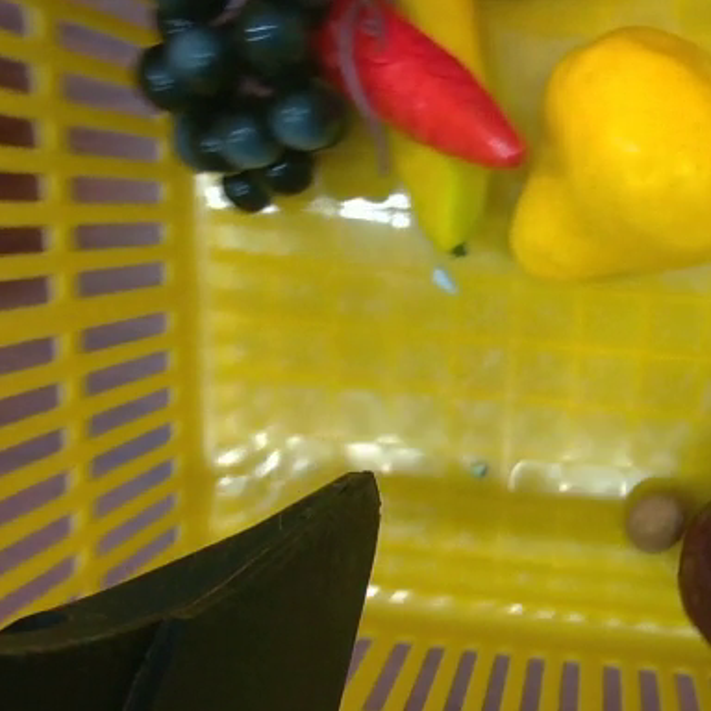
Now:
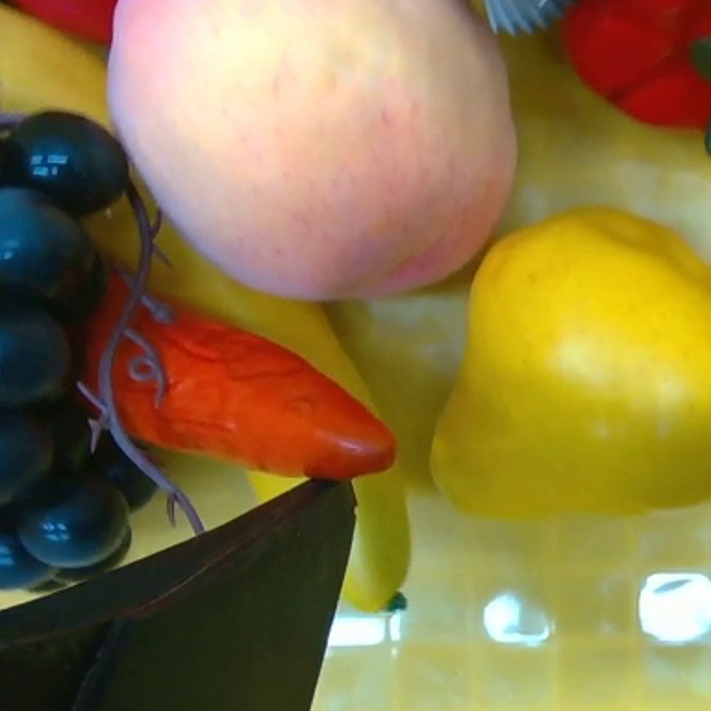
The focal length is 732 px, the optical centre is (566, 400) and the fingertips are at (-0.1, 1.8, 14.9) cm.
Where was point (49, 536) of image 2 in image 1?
[288, 118]
